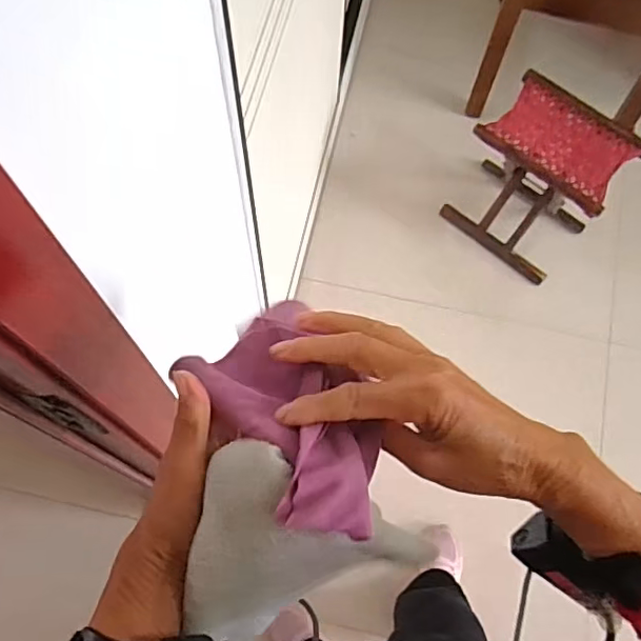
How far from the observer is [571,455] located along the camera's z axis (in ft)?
1.046

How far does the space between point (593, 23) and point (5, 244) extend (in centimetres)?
153.0

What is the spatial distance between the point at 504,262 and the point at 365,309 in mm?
393

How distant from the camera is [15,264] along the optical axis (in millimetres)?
304

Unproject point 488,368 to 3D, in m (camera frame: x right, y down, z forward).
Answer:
(0.448, 0.143, 1.622)

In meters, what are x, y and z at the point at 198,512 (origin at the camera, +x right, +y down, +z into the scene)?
(-0.072, 0.114, 0.342)

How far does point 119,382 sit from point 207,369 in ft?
0.427

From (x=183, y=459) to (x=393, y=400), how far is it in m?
0.122

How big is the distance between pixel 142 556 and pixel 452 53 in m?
1.897

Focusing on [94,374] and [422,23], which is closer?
[94,374]

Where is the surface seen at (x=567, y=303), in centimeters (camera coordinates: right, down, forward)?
(60.9, -2.8, 151.9)

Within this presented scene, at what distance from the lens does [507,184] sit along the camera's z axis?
153.1 cm

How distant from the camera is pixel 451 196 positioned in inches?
63.25

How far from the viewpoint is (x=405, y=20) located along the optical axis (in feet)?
6.464

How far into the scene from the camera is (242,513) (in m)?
0.325

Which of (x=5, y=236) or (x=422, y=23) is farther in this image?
(x=422, y=23)

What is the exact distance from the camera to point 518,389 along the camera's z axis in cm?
158.3

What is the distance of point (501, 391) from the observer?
1.594 m

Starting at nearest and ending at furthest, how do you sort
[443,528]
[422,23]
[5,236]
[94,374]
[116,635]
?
1. [5,236]
2. [116,635]
3. [94,374]
4. [443,528]
5. [422,23]

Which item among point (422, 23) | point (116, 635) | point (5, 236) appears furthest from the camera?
point (422, 23)

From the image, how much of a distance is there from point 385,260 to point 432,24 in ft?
2.520

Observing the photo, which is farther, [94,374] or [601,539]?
[94,374]

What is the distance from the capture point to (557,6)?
1.447 metres
